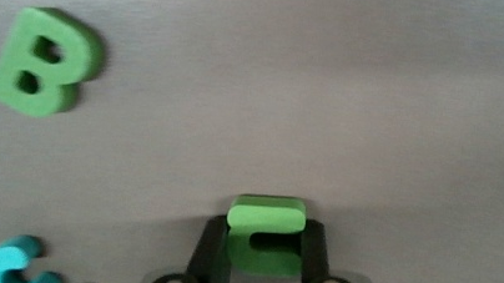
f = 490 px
Please check if the small green letter at (54, 51)'s width goes beyond 5 centimetres. Return a boolean.
Answer:
False
